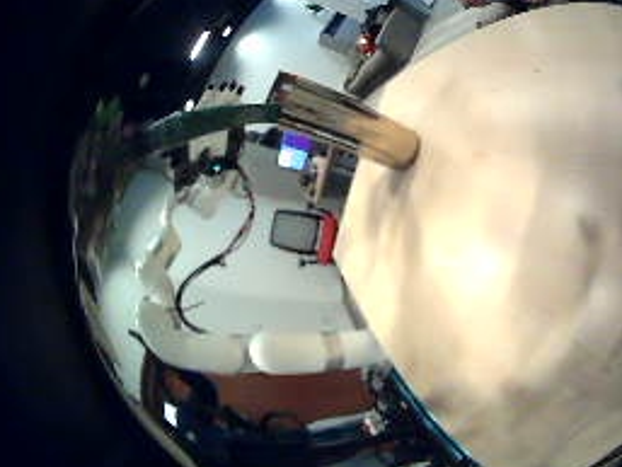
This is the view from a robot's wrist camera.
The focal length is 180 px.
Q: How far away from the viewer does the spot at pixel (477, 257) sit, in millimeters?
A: Around 159 mm.
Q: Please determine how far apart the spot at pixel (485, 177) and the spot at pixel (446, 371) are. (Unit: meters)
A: I get 0.293 m.
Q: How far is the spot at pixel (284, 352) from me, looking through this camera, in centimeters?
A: About 36.9 cm from the camera.
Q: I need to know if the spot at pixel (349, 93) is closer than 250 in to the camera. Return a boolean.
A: True
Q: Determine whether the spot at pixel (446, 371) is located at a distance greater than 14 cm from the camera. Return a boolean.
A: True
